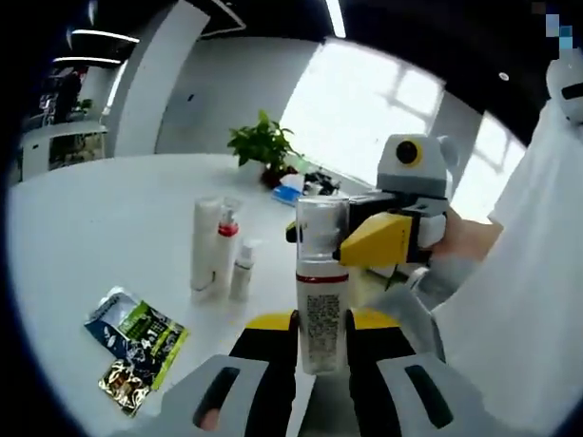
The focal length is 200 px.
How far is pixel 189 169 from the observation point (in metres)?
0.918

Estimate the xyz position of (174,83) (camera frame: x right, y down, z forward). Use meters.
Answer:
(-1.691, -1.859, 1.961)

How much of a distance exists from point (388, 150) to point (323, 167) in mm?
2119

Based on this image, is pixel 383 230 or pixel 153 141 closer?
pixel 383 230

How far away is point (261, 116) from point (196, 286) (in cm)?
99.0

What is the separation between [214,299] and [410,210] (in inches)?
12.92

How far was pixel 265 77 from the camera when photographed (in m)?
2.138

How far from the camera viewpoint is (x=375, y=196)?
6.98 inches

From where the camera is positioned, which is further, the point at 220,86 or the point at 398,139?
the point at 220,86

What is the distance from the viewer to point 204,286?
0.289m

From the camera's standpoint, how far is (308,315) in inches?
3.83

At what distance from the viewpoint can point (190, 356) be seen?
201 millimetres

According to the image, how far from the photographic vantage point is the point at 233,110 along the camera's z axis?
235.3cm

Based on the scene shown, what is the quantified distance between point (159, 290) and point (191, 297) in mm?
62

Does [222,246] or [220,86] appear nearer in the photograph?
[222,246]

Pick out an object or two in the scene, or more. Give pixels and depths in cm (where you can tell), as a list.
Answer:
- clear-capped bottle (321, 280)
- standing tube (204, 244): 25.6 cm
- table (106, 218)

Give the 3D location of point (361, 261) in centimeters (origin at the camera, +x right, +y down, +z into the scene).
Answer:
(3.2, 2.0, 8.8)

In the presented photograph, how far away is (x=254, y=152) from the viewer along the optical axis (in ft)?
3.072
